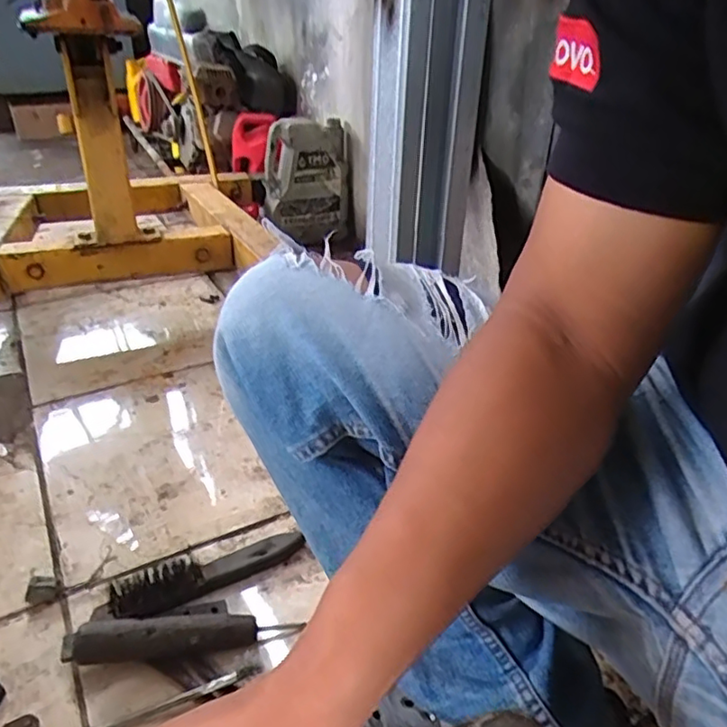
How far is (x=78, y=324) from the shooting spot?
3.951 ft

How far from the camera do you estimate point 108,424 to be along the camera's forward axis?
93.5 cm

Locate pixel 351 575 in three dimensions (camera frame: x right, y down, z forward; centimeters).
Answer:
(-0.5, 9.3, 26.9)

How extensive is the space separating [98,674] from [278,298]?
1.429 feet

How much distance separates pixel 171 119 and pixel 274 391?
1.69 metres

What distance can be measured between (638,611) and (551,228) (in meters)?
0.20

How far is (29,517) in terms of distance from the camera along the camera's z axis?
0.76 meters

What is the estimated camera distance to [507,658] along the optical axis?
0.44m

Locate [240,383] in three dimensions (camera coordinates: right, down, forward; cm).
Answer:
(-8.2, 1.3, 40.4)

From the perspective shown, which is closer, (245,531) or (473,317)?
(473,317)

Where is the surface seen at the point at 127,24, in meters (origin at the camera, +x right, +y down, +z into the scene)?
(-0.358, -0.514, 0.925)

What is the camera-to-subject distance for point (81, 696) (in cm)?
57.3

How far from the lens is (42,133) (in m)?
2.42

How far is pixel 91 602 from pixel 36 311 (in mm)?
752

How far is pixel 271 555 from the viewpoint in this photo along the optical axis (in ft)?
2.32

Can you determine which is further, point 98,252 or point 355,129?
point 355,129

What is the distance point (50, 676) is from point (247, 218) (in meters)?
0.91

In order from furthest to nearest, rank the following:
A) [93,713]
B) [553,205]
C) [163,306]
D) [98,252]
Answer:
1. [163,306]
2. [98,252]
3. [93,713]
4. [553,205]

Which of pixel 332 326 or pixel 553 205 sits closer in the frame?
pixel 553 205

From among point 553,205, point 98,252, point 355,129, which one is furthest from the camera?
point 355,129

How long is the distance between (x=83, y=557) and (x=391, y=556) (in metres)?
0.58

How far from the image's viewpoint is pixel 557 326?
0.987 ft

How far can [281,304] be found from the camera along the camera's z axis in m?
0.39
